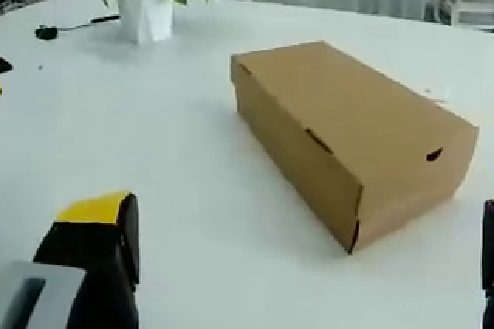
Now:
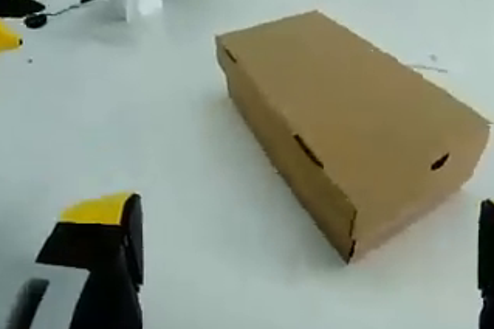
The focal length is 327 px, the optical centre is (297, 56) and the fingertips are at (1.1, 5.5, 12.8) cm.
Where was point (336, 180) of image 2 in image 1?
[344, 162]
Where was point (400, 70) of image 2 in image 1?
[396, 87]
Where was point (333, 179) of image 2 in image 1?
[341, 161]
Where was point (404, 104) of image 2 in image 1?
[402, 111]
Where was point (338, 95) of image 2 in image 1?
[343, 101]
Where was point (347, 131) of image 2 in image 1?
[352, 127]
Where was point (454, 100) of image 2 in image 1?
[444, 110]
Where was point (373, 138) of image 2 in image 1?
[375, 134]
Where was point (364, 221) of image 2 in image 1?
[371, 198]
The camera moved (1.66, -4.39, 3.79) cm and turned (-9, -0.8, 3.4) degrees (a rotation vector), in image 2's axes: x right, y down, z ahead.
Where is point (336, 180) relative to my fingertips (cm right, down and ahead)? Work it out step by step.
In image 1: (344, 162)
Lens distortion: small
Corrected for the turn = (344, 162) rotated by (9, 0.8, -3.4) degrees = (351, 105)
Shift in y = 105 − 180 = -75 px
Pixels from centre = 105 − 56 = 49 px
Depth = (focal length × move down − pixels from centre × move ahead) ÷ shift = (327 × (-4.39) − 49 × 3.79) ÷ (-75) = (-1435.53 − 185.71) ÷ (-75) = -1621.24 ÷ (-75) = 21.6 cm
Right of the camera ≈ 2.7 cm
Down from the camera ≈ 8.7 cm
Offset = (right, down, depth) − fingertips = (2.7, 8.7, 21.6) − (1.1, 5.5, 12.8) = (1.6, 3.2, 8.8) cm
Would closing now pinch that exact spot? no
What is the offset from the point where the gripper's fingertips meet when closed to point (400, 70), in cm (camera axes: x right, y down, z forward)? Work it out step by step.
In image 1: (396, 87)
Lens distortion: small
Corrected for the turn = (396, 87) rotated by (9, 0.8, -3.4) degrees = (401, 29)
Shift in y = 29 − 70 = -41 px
Pixels from centre = 29 − 56 = -27 px
Depth = (focal length × move down − pixels from centre × move ahead) ÷ shift = (327 × (-4.39) − (-27) × 3.79) ÷ (-41) = (-1435.53 − (-102.33)) ÷ (-41) = -1333.2 ÷ (-41) = 32.5 cm
Right of the camera ≈ 10.5 cm
Down from the camera ≈ 1.5 cm
Offset = (right, down, depth) − fingertips = (10.5, 1.5, 32.5) − (1.1, 5.5, 12.8) = (9.4, -4.0, 19.7) cm
Would closing now pinch that exact spot? no
